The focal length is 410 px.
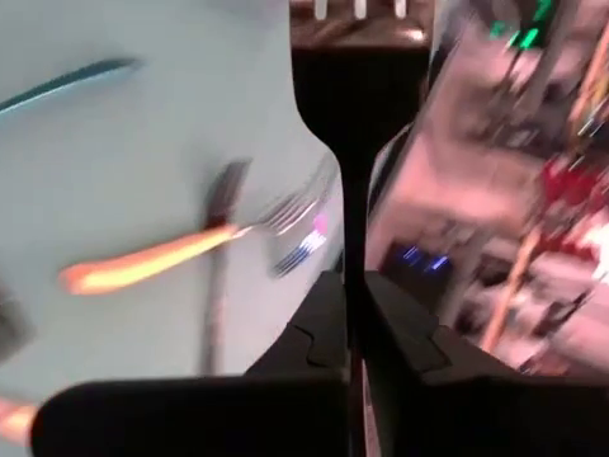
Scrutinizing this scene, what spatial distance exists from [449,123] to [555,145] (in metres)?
0.795

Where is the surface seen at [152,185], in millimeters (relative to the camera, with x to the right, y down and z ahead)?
(-94, -26, 256)

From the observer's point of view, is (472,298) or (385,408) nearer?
(385,408)

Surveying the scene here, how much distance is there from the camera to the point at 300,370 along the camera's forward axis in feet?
0.197

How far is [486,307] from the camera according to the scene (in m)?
3.124

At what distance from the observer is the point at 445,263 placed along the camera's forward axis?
314.9 cm

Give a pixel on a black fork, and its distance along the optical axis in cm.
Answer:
(345, 76), 8.0 cm

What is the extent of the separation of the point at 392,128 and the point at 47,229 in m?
0.199

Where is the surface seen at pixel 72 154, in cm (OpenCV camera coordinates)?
(-11.9, -3.8, 21.1)

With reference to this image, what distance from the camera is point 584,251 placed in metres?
3.101

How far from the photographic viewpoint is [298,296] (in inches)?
17.49

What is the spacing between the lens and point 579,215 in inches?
122.52

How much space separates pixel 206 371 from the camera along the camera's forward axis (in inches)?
14.00

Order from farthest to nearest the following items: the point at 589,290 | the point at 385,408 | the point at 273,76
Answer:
the point at 589,290
the point at 273,76
the point at 385,408

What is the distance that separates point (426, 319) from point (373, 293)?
0.015 m

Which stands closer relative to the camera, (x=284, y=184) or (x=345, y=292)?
(x=345, y=292)

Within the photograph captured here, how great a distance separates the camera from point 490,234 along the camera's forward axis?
3201 millimetres

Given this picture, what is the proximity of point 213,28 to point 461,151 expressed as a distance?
3380 millimetres
